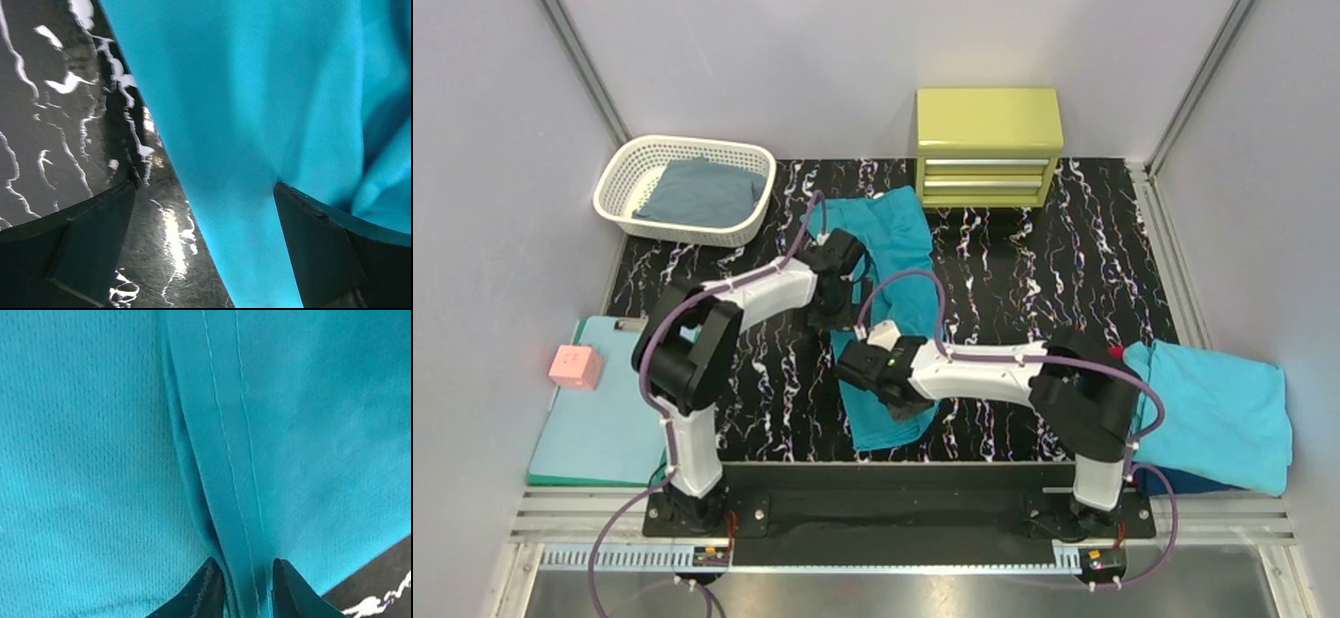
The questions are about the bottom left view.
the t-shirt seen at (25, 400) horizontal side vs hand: Left.
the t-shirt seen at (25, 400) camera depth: 111 mm.
